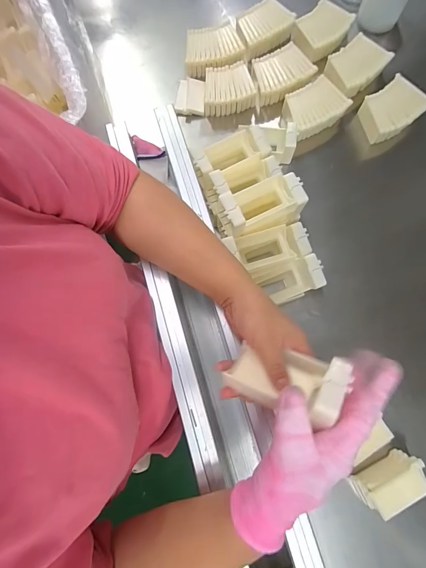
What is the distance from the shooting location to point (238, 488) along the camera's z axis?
29.0 centimetres

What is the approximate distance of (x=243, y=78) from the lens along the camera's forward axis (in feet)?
1.943

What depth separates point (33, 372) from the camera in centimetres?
21.0

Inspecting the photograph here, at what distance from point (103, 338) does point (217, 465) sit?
0.205 meters

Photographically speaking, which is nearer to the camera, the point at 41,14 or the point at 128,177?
the point at 128,177

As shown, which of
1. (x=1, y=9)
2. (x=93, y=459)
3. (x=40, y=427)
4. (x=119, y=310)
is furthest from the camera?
(x=1, y=9)

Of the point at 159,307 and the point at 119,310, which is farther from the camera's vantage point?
the point at 159,307

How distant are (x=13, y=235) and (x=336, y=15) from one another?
714 mm

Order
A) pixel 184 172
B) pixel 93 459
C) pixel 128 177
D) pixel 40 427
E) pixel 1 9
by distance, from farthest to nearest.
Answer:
pixel 1 9 > pixel 184 172 > pixel 128 177 > pixel 93 459 > pixel 40 427

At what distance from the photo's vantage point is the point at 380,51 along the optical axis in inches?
23.03

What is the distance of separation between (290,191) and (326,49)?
36.8 centimetres

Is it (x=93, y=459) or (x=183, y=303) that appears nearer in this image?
(x=93, y=459)

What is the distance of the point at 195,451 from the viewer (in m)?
0.358

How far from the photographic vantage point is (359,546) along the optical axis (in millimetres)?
463

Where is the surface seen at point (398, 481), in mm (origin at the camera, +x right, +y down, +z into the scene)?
(238, 252, 415)

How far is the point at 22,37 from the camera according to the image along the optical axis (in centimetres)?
64.3

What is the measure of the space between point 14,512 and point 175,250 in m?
0.235

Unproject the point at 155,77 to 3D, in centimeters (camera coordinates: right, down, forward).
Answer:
(-11.7, -41.8, 62.4)

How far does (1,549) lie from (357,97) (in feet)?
2.590

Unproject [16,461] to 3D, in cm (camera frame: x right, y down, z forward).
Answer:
(-11.9, 10.7, 19.3)

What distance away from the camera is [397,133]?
0.583 m

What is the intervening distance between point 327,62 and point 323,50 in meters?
0.028

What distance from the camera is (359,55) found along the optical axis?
59.1 cm
